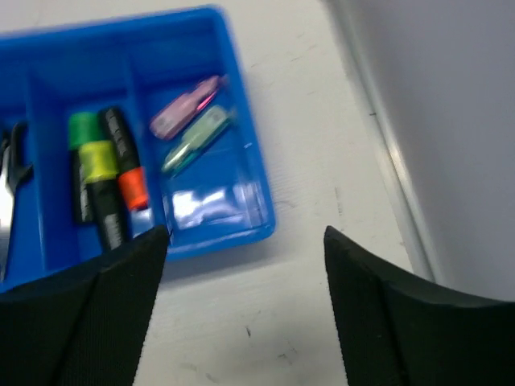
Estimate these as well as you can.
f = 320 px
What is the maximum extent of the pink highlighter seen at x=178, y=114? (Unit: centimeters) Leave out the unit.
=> 9.0
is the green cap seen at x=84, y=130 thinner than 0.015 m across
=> no
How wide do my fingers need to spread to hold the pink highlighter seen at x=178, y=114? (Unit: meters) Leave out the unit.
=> 0.025
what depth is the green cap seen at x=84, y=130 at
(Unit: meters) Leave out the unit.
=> 0.296
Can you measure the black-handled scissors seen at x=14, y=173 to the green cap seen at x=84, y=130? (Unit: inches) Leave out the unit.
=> 3.0
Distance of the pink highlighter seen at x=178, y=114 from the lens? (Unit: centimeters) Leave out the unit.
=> 31.1
